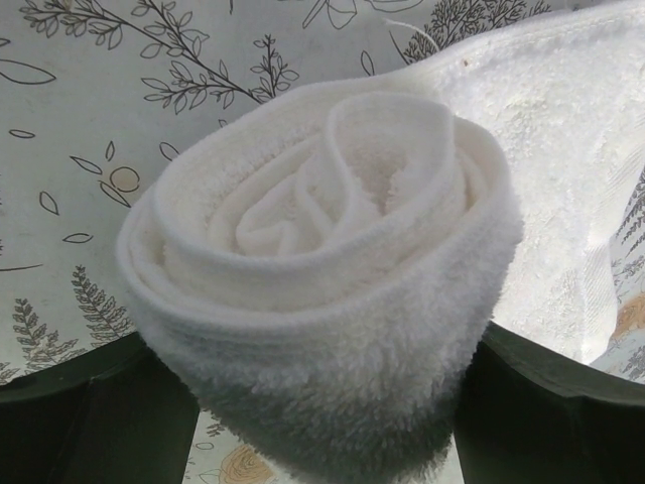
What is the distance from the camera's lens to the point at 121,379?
3.26 inches

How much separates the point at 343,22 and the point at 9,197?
0.320 ft

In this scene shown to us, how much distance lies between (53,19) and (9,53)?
0.039ft

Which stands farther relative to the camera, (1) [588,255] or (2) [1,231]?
(1) [588,255]

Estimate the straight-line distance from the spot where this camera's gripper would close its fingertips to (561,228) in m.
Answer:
0.116

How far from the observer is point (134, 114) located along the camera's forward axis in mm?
110

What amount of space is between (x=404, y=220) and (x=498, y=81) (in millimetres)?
86

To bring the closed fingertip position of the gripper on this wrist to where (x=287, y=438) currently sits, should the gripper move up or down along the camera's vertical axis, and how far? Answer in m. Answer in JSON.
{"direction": "down", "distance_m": 0.018}

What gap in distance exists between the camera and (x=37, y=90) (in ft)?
0.325

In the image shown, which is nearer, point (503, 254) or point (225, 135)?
point (503, 254)

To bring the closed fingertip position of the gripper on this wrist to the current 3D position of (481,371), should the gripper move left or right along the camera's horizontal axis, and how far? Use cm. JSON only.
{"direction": "right", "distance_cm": 3.6}

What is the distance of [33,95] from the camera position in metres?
0.099

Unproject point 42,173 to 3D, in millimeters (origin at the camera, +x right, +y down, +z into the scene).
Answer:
(-69, -17, 108)

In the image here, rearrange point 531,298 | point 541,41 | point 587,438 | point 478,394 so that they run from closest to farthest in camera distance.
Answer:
point 587,438
point 478,394
point 541,41
point 531,298

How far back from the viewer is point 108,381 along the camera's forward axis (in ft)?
0.256

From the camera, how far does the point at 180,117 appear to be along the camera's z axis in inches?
4.53

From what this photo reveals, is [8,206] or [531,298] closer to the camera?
[8,206]

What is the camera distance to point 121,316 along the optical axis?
0.139m

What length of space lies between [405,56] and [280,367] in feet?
0.336

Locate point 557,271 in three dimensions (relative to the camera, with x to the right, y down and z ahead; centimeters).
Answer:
(11.2, 1.4, 20.2)

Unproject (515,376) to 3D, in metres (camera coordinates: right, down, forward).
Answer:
(0.037, 0.026, 0.082)

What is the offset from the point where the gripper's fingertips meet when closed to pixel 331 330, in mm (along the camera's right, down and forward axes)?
(1, -5, -72)

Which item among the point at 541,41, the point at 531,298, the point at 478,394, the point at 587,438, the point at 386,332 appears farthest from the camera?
the point at 531,298

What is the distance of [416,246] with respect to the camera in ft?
0.280

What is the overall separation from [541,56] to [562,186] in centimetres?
5.6

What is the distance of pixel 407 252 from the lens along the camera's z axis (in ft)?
0.278

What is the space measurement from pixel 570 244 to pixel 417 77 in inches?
4.78
